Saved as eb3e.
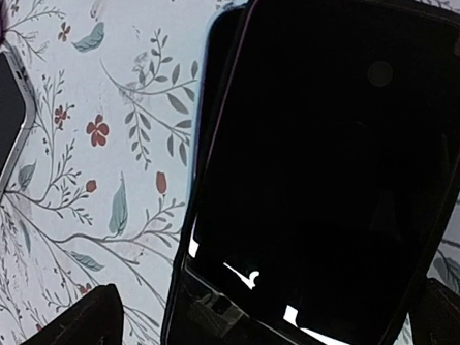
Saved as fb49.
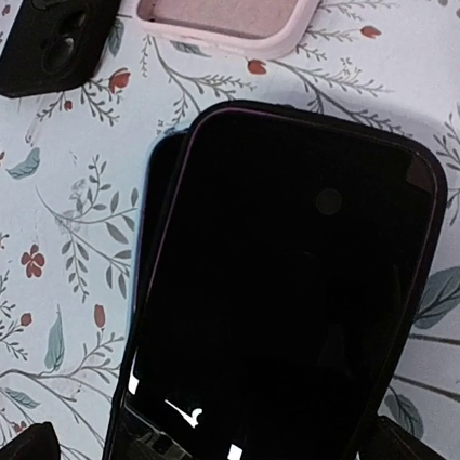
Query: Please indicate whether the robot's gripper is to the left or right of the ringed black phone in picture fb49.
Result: left
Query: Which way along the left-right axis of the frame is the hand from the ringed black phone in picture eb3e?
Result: left
